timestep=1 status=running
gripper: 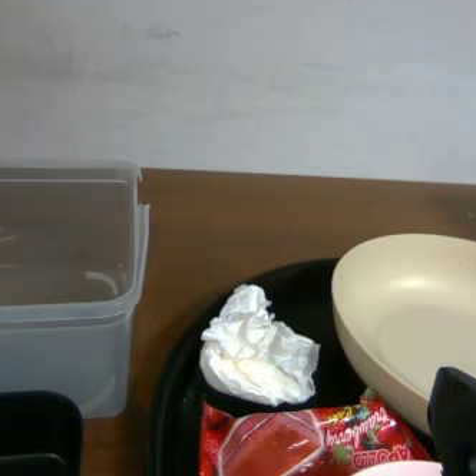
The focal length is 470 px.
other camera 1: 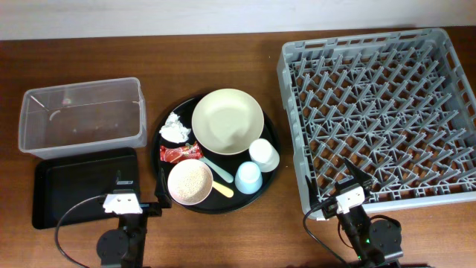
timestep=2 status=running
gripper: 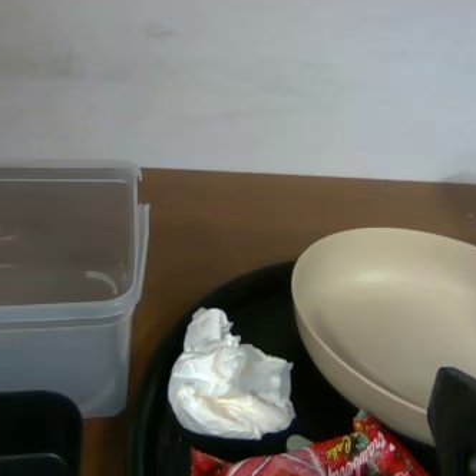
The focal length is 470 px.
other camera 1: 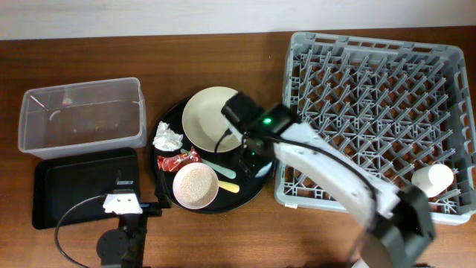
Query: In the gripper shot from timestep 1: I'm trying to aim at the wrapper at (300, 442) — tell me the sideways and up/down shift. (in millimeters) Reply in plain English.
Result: Shift 47 mm to the right and 133 mm down.
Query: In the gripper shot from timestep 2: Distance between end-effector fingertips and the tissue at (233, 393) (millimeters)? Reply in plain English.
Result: About 206 mm straight-line.
